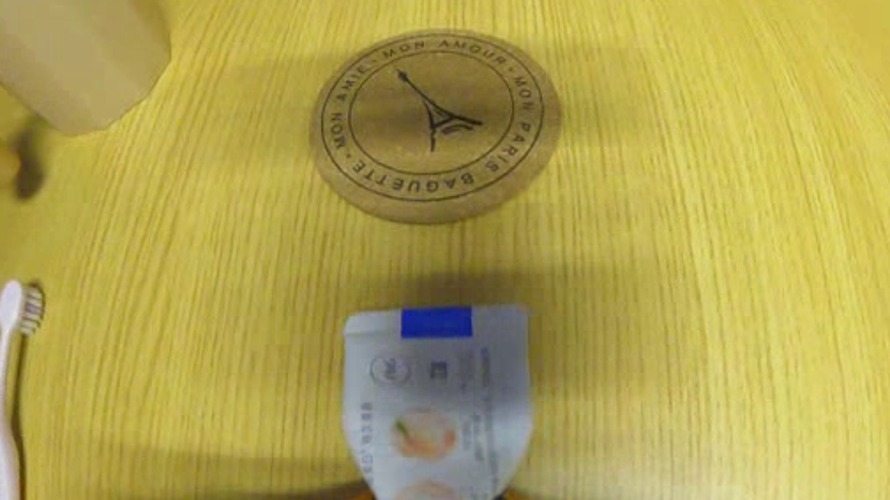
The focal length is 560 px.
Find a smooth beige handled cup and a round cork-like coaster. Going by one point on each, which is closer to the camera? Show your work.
Smooth beige handled cup: pixel (43, 9), depth ≈ 16.4 cm
Round cork-like coaster: pixel (435, 115), depth ≈ 20.9 cm
Depths: 16.4 < 20.9
Closer: smooth beige handled cup
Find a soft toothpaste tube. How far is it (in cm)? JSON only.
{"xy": [435, 357], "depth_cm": 13.4}
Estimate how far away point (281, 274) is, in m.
0.193
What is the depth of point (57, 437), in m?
0.180
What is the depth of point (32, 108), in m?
0.213
